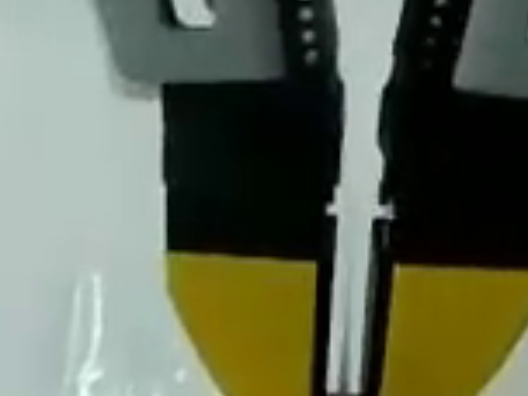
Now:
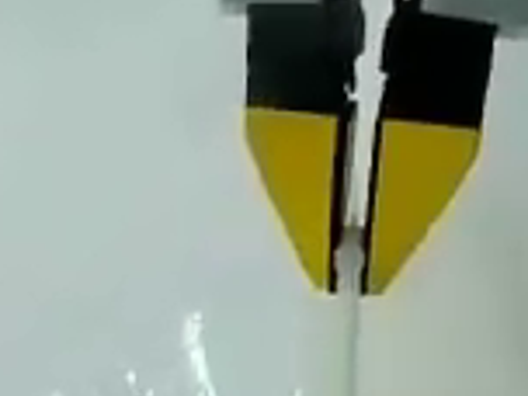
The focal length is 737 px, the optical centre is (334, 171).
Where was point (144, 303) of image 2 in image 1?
[140, 307]
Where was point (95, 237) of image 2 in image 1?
[90, 235]
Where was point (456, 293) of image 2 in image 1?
hidden
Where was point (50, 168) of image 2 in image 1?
[44, 161]
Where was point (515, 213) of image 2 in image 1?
out of view
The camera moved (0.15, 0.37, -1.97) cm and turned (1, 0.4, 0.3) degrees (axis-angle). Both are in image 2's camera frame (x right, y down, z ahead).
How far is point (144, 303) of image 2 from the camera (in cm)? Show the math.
Match in image 1: (140, 307)
Lens distortion: too large to triangulate
Estimated depth ≈ 31.2 cm
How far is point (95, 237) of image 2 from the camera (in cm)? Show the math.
Match in image 1: (90, 235)
Lens distortion: too large to triangulate
Estimated depth ≈ 35.6 cm
